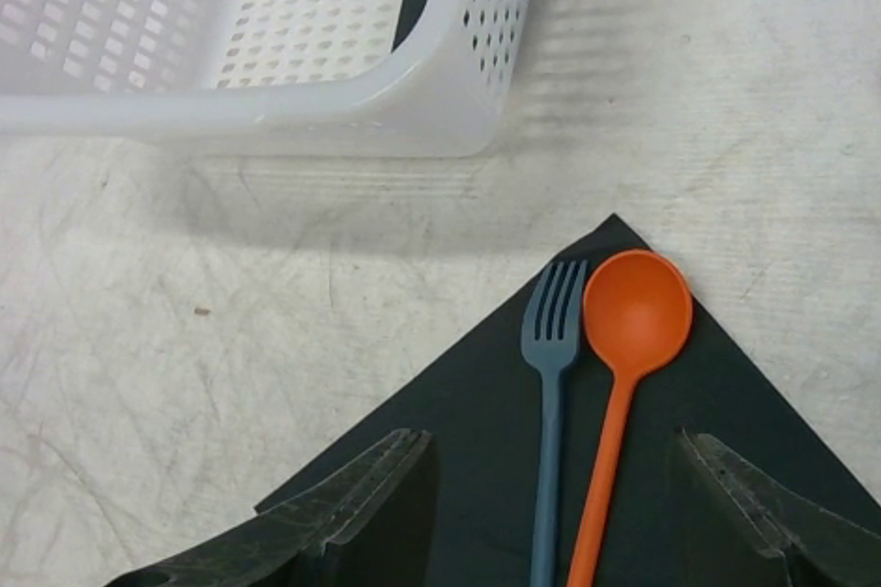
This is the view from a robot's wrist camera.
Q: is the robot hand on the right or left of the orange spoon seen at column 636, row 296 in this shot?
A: left
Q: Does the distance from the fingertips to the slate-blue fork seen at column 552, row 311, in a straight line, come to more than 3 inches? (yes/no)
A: yes
